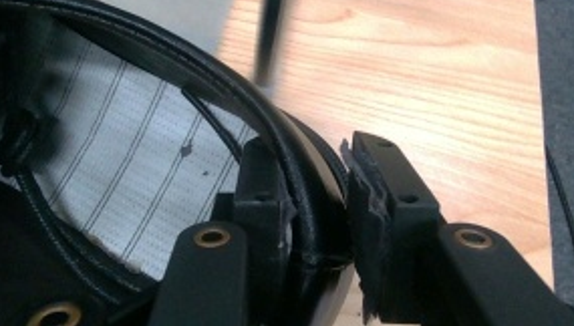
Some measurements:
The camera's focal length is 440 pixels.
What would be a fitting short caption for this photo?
Gripper at a black item's rim
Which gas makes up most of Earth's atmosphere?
Nitrogen makes up most of Earth's atmosphere.
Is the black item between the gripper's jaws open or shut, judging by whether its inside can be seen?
Open
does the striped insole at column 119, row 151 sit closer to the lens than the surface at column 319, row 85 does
Yes
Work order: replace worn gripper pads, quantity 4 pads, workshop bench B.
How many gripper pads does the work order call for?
4 pads
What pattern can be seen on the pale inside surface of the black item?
It has thin dark lines running in parallel stripes.
